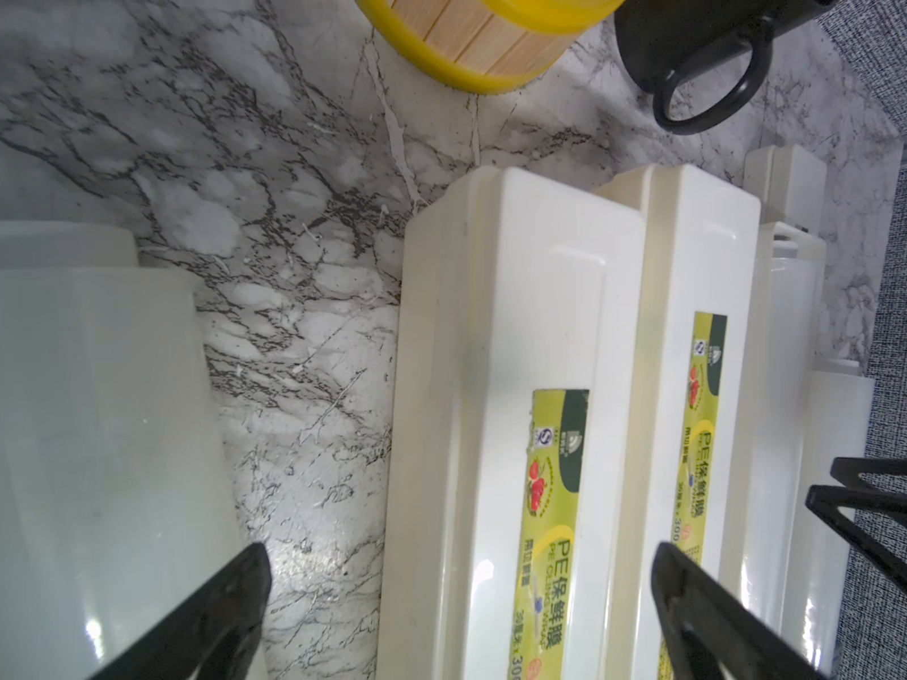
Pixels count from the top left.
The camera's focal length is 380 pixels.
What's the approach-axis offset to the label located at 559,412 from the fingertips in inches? roughly 2.1 inches
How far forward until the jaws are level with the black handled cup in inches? roughly 8.9 inches
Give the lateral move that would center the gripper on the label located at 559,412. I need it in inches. right 1.6 inches
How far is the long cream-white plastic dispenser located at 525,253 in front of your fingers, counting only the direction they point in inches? roughly 2.5 inches
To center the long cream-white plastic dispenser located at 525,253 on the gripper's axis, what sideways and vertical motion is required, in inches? right 1.0 inches; up 2.2 inches
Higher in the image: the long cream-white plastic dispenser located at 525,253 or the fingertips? the long cream-white plastic dispenser located at 525,253
